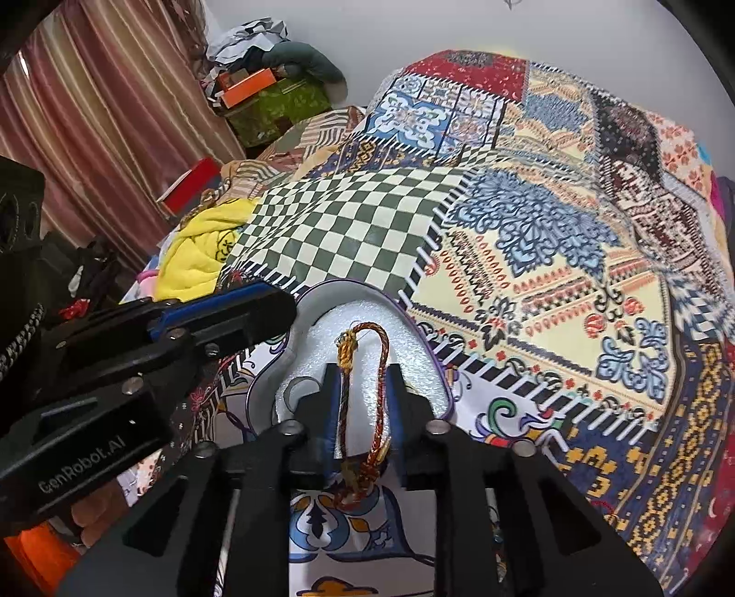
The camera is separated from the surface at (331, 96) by 1.375 metres.
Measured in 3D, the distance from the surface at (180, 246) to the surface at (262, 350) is 0.356 metres.
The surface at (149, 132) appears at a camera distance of 1.091 metres.
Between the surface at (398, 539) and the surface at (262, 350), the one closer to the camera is the surface at (398, 539).
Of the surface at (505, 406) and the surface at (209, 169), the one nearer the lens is the surface at (505, 406).
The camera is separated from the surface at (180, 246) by 0.415 metres.
